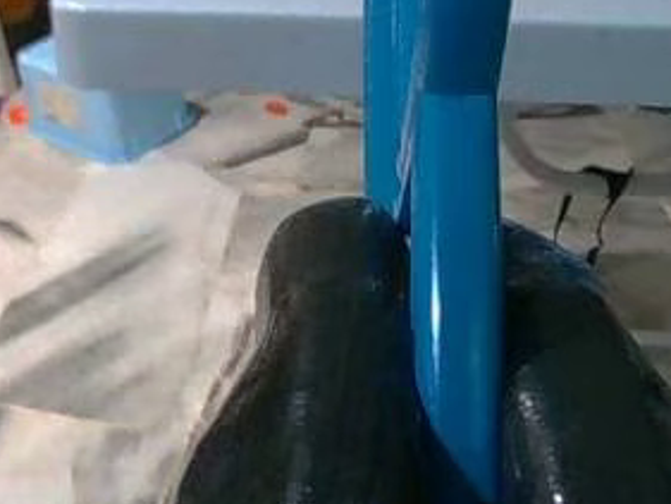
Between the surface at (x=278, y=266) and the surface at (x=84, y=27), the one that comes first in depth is the surface at (x=278, y=266).
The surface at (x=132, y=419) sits 128 centimetres from the camera.
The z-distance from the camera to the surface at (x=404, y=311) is 7 centimetres.
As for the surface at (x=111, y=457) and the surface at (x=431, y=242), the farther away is the surface at (x=111, y=457).
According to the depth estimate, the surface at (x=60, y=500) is 118 centimetres from the camera.
